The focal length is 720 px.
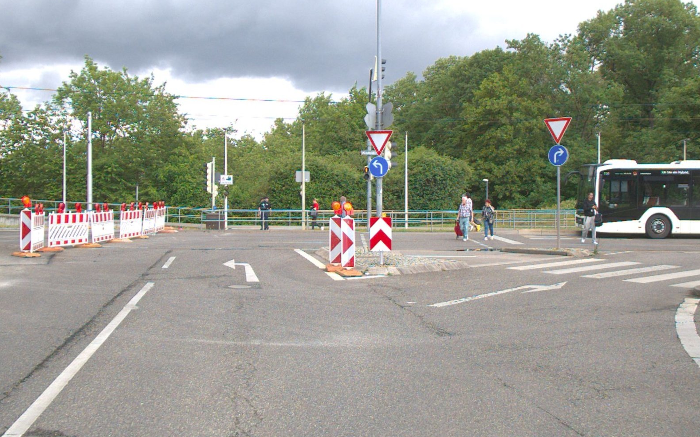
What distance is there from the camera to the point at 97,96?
51808 millimetres

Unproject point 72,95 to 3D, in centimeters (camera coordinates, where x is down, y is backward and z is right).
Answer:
(-855, -5143, -2019)

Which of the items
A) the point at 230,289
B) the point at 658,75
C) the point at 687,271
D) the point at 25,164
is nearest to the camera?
the point at 230,289

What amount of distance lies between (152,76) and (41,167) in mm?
9709

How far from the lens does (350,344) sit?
8.03 meters

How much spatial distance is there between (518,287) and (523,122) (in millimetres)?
59528

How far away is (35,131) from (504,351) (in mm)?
48074

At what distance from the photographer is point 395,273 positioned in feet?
52.1

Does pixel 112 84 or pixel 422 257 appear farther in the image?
pixel 112 84

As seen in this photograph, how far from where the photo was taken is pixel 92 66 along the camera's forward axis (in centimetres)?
5150

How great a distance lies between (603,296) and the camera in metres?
12.6

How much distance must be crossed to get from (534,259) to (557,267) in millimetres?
1745

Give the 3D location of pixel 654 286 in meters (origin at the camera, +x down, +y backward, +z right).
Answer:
(1.27, -14.13, 5.91)

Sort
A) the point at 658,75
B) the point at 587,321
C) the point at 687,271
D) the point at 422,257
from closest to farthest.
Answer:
the point at 587,321
the point at 687,271
the point at 422,257
the point at 658,75

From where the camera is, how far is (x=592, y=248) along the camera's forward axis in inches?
931

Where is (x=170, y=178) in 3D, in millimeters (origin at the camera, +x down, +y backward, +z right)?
(-2623, -48915, -12366)

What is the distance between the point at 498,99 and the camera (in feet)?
242

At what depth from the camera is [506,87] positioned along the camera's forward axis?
73.7 meters

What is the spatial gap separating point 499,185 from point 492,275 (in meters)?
55.2

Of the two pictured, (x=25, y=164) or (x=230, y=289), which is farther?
(x=25, y=164)

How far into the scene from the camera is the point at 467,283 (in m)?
14.3

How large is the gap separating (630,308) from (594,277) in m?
4.63
